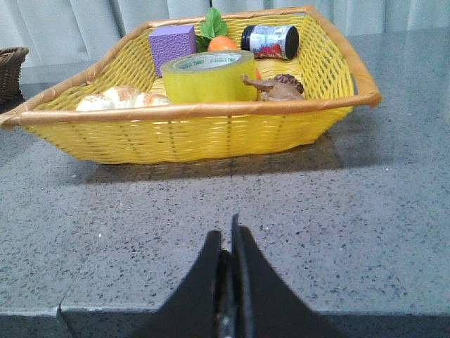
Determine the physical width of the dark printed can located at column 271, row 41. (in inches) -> around 1.8 inches
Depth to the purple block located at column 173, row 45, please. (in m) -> around 0.502 metres
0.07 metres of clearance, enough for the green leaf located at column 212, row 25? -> yes
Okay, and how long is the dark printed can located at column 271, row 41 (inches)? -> around 3.5 inches
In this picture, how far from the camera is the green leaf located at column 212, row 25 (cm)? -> around 55.6 centimetres
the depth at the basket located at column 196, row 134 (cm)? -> around 27.8 centimetres
